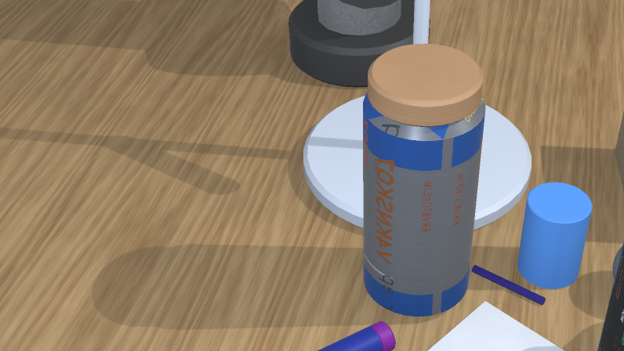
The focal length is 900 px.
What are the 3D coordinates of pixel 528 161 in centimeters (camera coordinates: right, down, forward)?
(14.4, -0.9, 59.8)

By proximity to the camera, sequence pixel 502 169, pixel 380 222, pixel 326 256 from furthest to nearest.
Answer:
pixel 502 169 → pixel 326 256 → pixel 380 222

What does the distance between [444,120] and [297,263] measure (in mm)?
165

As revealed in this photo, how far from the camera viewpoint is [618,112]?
0.661 meters

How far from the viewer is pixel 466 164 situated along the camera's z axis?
0.446 m

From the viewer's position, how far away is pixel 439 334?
50.1 centimetres

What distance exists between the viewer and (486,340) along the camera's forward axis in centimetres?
49.2

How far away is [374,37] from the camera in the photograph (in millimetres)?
689

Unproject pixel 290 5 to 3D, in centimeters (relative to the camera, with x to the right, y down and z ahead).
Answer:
(-2.0, -15.4, 81.0)

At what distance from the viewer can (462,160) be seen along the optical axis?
44.1 centimetres

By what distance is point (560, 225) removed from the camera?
49.3 centimetres

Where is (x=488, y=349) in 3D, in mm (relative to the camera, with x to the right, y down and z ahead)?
(96, 95, 487)

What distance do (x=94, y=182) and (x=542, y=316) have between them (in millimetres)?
311

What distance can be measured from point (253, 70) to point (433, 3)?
0.187 m

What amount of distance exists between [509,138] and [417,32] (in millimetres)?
116

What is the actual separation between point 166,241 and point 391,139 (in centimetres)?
19.7

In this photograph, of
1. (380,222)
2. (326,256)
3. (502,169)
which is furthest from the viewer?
(502,169)

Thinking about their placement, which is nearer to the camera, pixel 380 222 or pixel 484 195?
pixel 380 222

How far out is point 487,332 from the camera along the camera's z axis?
0.496 m

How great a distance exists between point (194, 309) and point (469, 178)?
0.181 metres

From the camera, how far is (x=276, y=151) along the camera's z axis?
25.16 inches
